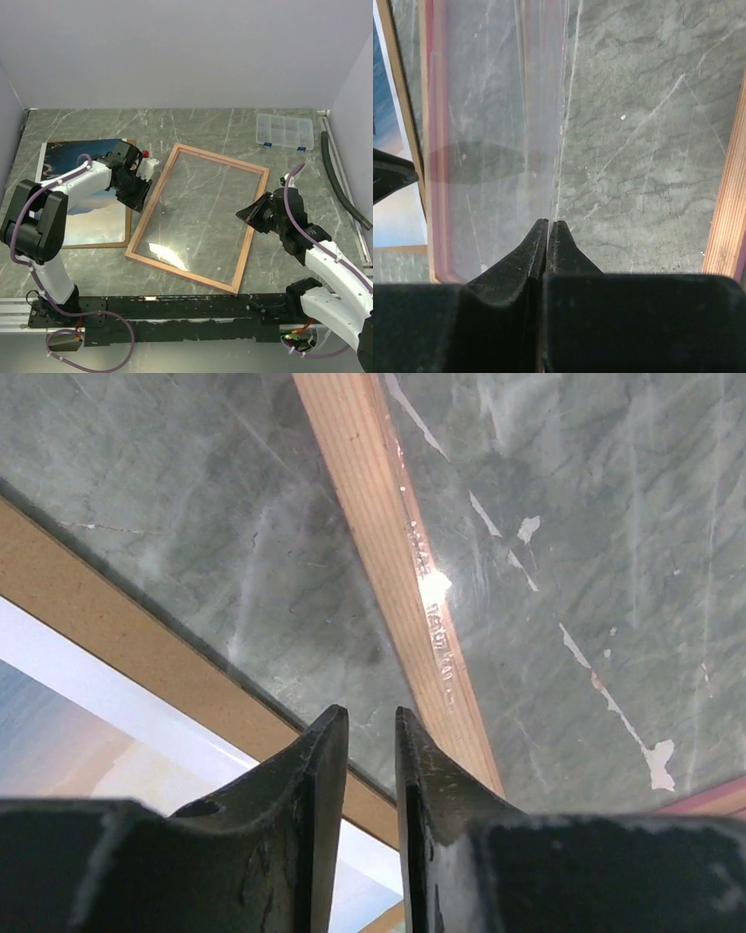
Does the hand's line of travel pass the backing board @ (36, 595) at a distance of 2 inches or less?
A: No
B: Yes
A
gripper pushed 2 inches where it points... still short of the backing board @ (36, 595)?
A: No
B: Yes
A
